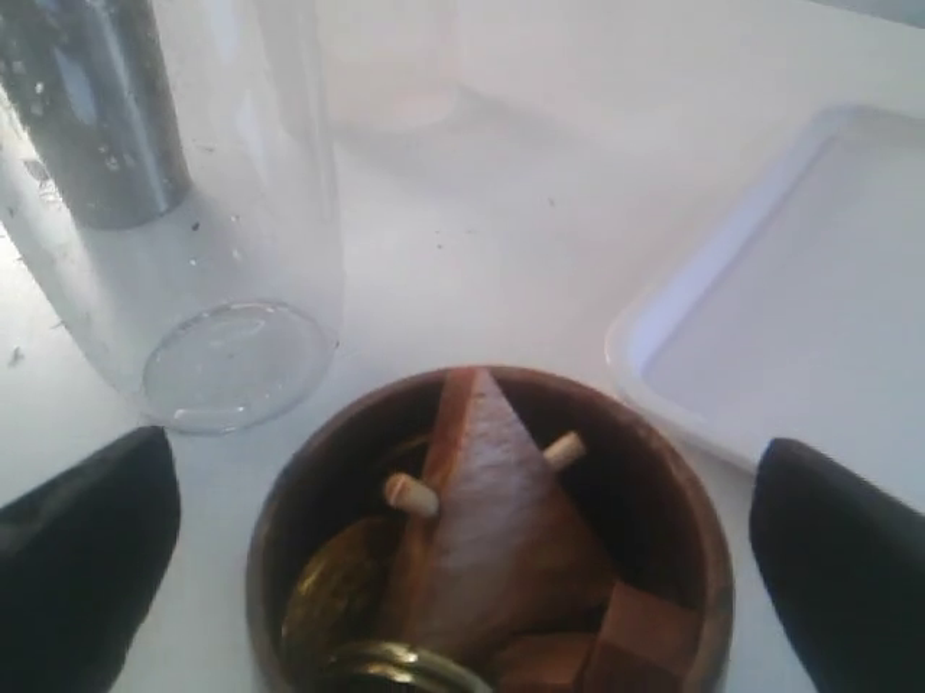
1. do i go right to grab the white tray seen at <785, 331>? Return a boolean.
True
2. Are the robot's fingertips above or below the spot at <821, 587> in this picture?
The robot's fingertips appear above the spot at <821, 587> in the picture.
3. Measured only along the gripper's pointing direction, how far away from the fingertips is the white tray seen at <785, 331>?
4 in more.
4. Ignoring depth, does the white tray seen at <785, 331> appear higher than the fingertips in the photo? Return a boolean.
True.
